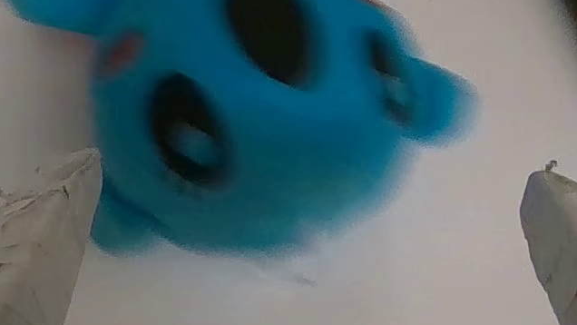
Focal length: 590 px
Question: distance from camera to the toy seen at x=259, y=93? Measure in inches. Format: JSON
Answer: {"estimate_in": 6.5}

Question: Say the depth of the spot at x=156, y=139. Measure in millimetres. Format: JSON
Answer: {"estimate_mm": 166}

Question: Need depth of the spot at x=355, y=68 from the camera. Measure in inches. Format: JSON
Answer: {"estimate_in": 7.0}

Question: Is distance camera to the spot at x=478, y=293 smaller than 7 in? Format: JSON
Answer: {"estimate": false}

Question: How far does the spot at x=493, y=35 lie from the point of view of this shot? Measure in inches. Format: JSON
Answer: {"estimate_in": 13.5}

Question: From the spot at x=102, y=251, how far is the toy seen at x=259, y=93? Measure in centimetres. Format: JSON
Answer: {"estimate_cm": 9.2}

